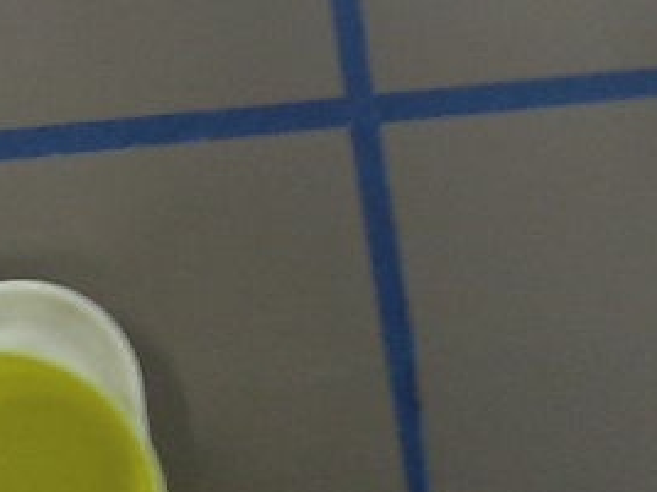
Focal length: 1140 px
What's the range from the camera to the spot at pixel (310, 439)? Measure in inches.
Answer:
14.2 inches
What's the range from the camera to the spot at pixel (547, 99)? Measure in inches.
Answer:
15.2 inches
What's the range from the camera to the spot at pixel (415, 290)? Measure in inches.
Answer:
14.6 inches
What's the range from the camera to the spot at pixel (290, 64)? Measure in inches.
Answer:
14.7 inches
What's the range from the camera to the spot at pixel (444, 25)? Measure in inches.
Answer:
15.1 inches
What's the range from the camera to the spot at pixel (462, 162)? Measure in inches.
Answer:
14.9 inches
What's the z-distance of the spot at pixel (567, 42) from the camera? Measure in inches.
Answer:
15.4 inches
So how far is the spot at pixel (567, 42) from the spot at pixel (415, 290)? Measure in inches.
Answer:
4.0 inches
